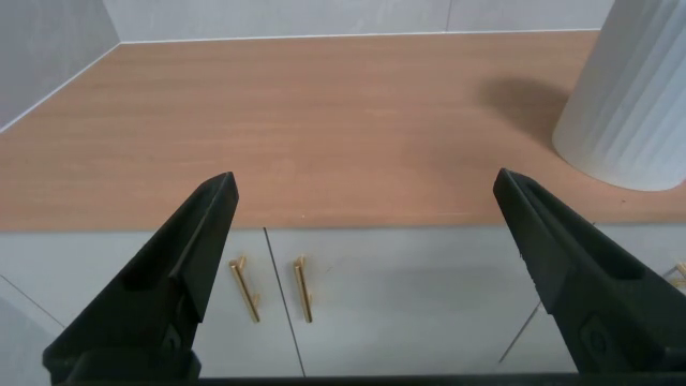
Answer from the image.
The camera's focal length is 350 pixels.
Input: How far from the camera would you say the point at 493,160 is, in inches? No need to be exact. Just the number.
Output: 19
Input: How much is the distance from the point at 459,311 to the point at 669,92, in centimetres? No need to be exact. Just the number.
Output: 41
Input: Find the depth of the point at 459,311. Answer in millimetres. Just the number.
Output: 593
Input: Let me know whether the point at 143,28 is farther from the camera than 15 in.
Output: Yes.
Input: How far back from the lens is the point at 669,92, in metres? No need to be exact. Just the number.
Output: 0.35
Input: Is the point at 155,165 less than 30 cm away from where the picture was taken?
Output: No.
